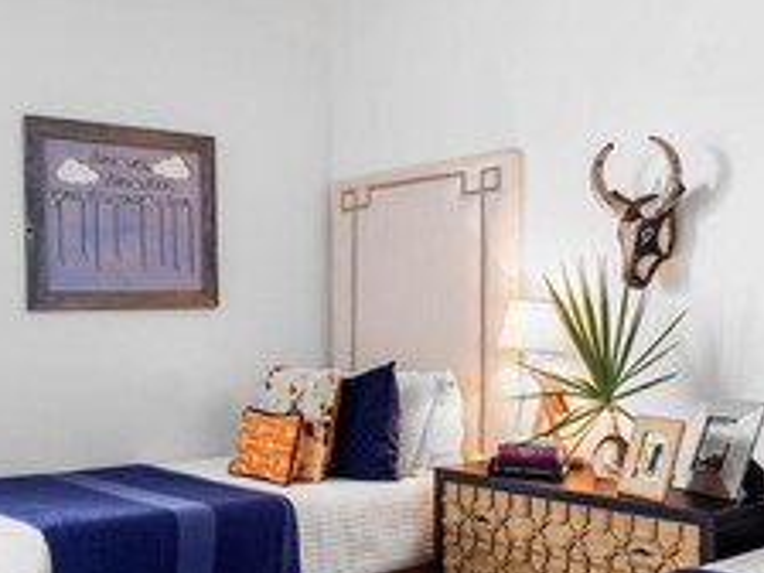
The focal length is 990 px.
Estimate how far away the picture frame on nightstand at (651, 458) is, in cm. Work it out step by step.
Opposite edges: (661, 416), (641, 497)
True size ≈ 24.7 cm
Size in the image = √((661 − 641)² + (497 − 416)²) = 83 px
Distance from the camera = focal length × true size / size in the image = 990 × 24.7 / 83 = 294.6 cm
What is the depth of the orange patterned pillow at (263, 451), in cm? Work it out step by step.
Opposite edges: (286, 412), (270, 484)
True size ≈ 27.0 cm
Size in the image = √((286 − 270)² + (484 − 412)²) = 74 px
Distance from the camera = focal length × true size / size in the image = 990 × 27.0 / 74 = 361.2 cm
